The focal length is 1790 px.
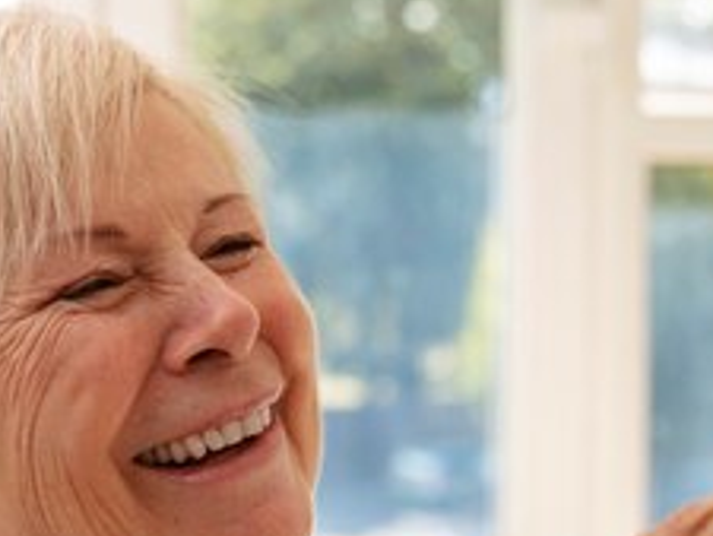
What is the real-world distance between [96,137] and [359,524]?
2497 mm

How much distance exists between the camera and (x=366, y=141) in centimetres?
366

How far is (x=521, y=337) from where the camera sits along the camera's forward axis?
12.3ft

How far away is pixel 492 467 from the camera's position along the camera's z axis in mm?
3776

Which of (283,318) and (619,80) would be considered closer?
(283,318)

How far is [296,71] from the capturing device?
11.9 feet

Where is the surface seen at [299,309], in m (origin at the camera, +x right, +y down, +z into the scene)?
(-0.04, 0.03, 1.33)

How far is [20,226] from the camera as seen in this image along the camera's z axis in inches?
48.6

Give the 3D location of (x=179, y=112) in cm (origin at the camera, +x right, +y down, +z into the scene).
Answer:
(-13, -11, 133)

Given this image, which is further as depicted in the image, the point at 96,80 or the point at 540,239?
the point at 540,239

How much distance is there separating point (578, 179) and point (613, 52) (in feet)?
0.88

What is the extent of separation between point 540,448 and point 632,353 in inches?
11.1

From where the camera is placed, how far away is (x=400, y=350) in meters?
3.72

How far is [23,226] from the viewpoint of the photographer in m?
1.24

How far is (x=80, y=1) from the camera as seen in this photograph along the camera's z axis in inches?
137

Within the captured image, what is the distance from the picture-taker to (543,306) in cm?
375

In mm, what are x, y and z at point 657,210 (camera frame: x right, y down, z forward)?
(629, -117, 3918)

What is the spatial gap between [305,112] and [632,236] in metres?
0.74

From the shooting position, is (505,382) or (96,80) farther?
(505,382)

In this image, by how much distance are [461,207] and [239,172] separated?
2410 mm

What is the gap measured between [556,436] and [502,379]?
159mm
